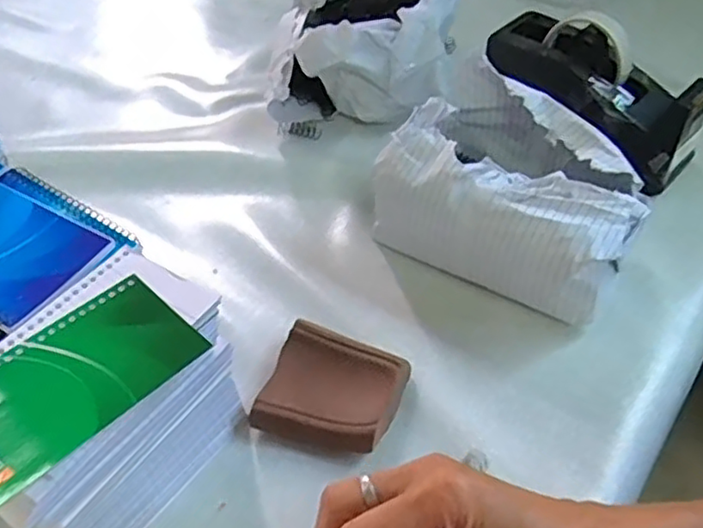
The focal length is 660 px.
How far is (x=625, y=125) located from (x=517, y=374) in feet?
0.861

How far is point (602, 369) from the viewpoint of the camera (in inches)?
18.75

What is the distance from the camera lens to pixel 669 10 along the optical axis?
0.894 meters

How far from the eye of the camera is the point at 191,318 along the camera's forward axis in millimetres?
372

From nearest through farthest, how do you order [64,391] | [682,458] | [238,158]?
[64,391] < [238,158] < [682,458]

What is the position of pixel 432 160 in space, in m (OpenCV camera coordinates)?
(0.061, -0.078, 0.496)

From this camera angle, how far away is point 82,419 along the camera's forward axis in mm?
331

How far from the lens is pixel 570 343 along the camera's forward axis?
0.493 meters

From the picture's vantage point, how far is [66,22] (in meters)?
0.899

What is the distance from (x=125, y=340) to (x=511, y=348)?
27.5 centimetres

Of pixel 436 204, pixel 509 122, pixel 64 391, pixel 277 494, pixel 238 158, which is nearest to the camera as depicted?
pixel 64 391

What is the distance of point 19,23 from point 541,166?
28.82 inches

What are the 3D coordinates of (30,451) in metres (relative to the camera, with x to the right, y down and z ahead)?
(-0.155, 0.090, 0.318)

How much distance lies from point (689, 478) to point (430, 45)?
119.4cm

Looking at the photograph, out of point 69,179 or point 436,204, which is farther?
point 69,179

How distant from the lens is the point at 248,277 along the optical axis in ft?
1.791

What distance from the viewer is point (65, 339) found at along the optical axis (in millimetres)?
364

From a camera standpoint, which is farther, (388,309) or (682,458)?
(682,458)

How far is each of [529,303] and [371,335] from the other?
123 mm

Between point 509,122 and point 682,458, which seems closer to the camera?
point 509,122

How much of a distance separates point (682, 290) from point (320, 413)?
12.18 inches

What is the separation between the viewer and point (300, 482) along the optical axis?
1.385 ft

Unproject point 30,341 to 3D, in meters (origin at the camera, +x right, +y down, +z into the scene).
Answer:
(-0.176, 0.043, 0.361)
